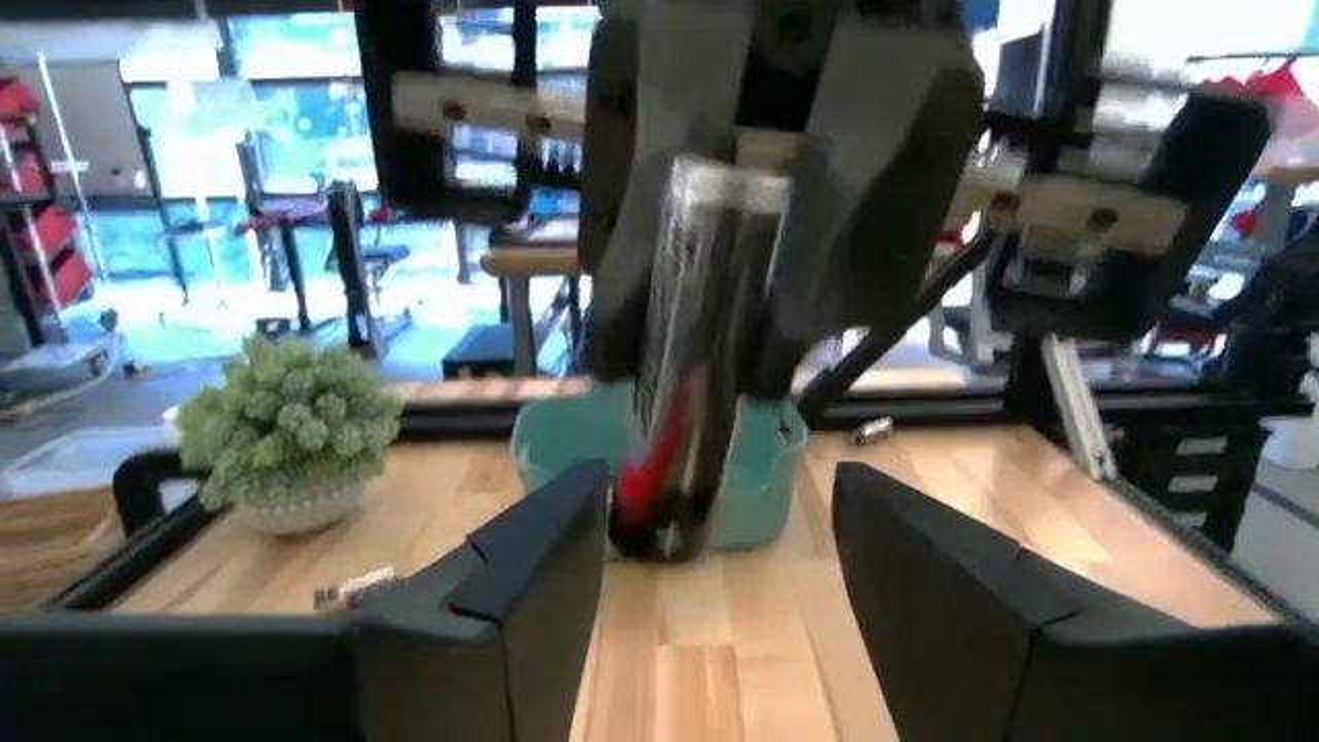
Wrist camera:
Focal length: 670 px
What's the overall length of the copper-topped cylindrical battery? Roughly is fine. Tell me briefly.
About 2 inches, I think.

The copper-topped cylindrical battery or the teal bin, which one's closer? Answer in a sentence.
The nearer one is the copper-topped cylindrical battery.

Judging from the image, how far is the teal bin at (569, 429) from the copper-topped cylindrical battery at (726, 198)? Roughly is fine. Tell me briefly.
roughly 20 inches

